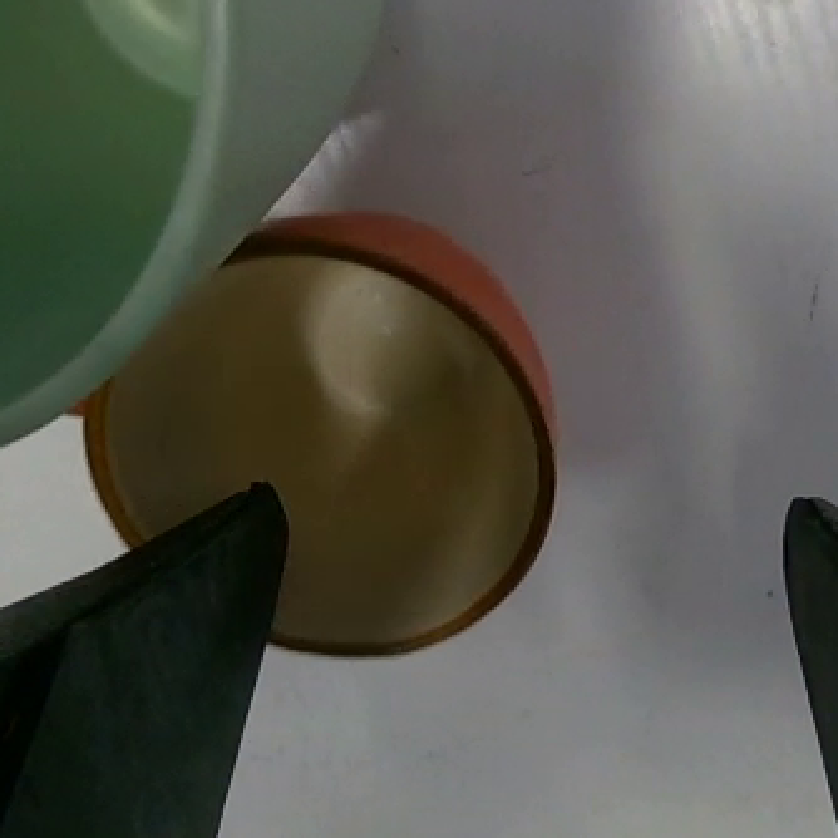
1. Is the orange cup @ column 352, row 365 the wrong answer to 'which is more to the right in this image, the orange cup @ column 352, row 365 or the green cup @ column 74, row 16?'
no
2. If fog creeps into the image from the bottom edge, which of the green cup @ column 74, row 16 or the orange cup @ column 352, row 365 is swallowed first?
the orange cup
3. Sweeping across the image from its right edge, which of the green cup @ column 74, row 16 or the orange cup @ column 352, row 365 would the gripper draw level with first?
the orange cup
